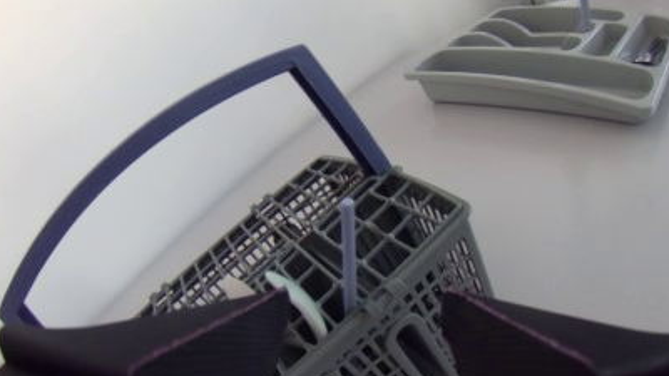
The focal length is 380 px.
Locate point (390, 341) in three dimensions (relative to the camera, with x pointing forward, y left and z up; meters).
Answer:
(0.162, -0.025, -0.070)

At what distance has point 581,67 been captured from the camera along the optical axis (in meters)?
0.368

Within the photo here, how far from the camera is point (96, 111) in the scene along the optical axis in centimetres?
54.0

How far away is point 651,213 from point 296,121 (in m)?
0.633

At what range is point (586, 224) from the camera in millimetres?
247

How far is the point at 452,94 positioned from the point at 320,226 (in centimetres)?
37.2

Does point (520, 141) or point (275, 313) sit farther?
point (520, 141)

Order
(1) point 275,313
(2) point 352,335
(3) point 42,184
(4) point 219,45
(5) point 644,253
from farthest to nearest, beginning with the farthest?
(4) point 219,45, (3) point 42,184, (5) point 644,253, (2) point 352,335, (1) point 275,313

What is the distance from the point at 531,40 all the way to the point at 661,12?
290 mm

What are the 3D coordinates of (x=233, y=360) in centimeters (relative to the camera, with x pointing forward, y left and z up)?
(6.7, 2.0, -3.4)

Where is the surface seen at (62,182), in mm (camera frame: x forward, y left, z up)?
(525, 464, 13)

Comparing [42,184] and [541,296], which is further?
[42,184]

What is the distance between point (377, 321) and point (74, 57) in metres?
0.637

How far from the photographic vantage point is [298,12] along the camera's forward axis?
69.9 cm

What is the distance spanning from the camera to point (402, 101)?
0.611 m

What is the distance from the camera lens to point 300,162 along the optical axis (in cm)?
60.8

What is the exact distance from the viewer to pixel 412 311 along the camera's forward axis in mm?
163

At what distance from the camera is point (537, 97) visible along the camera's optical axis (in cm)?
37.6

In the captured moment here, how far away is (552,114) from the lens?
1.235 feet

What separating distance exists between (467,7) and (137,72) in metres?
0.856

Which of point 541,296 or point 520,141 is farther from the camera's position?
point 520,141

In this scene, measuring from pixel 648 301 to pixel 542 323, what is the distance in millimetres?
203

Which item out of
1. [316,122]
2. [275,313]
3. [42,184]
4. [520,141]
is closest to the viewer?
[275,313]
